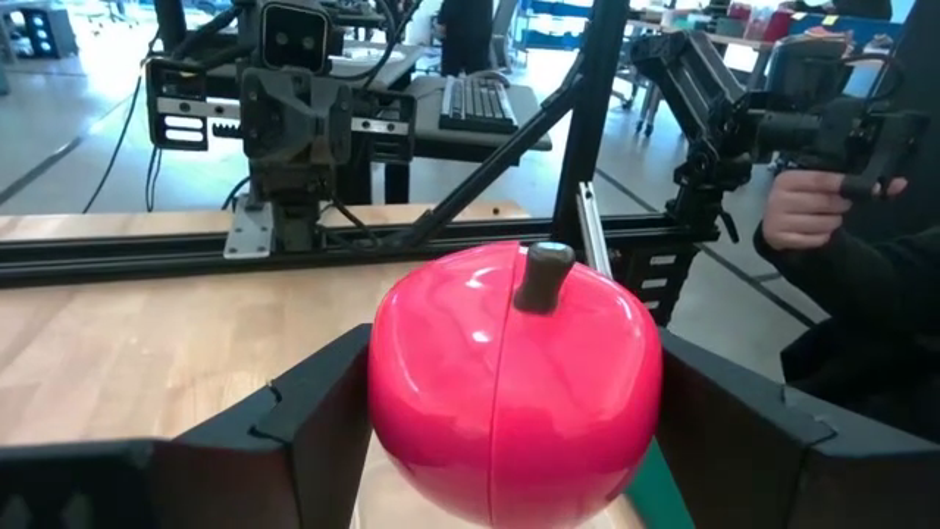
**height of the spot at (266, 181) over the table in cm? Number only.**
10.8

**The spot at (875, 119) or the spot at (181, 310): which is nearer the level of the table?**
spot at (181, 310)

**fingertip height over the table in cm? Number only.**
25.6

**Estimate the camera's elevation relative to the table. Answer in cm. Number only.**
33.0

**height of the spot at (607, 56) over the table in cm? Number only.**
25.7

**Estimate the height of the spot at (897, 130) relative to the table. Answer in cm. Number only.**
23.4

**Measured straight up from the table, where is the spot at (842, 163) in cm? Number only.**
19.0

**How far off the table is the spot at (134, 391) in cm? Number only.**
0.0

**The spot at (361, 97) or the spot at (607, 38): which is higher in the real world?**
spot at (607, 38)

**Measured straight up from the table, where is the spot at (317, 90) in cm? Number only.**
24.6

